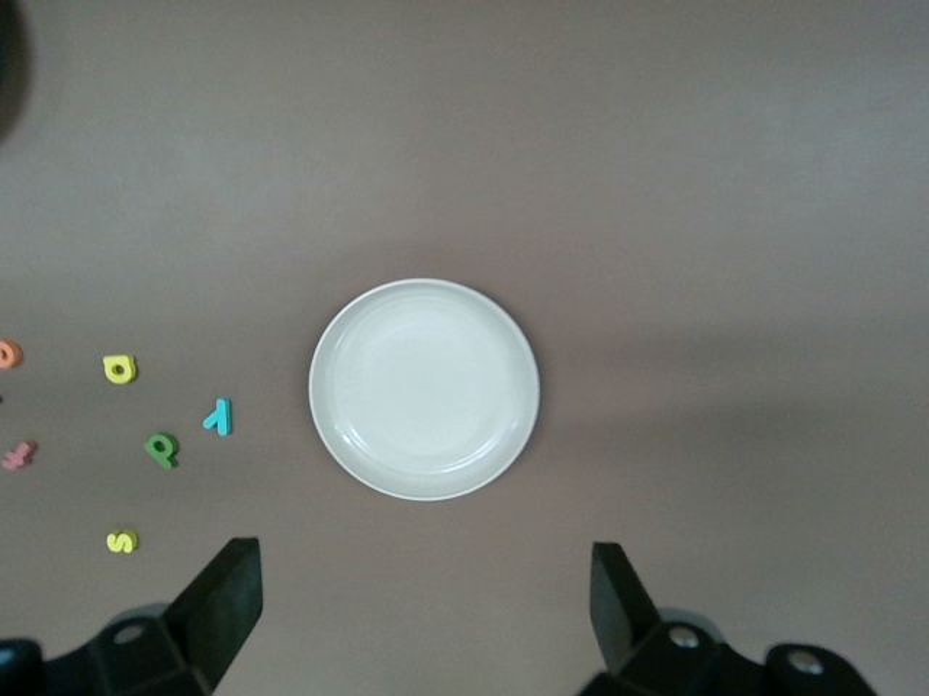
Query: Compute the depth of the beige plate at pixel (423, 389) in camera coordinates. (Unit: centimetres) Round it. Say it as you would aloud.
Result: fifty centimetres
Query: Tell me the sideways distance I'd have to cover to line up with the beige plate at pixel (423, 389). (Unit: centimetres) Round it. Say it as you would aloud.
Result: three centimetres to the left
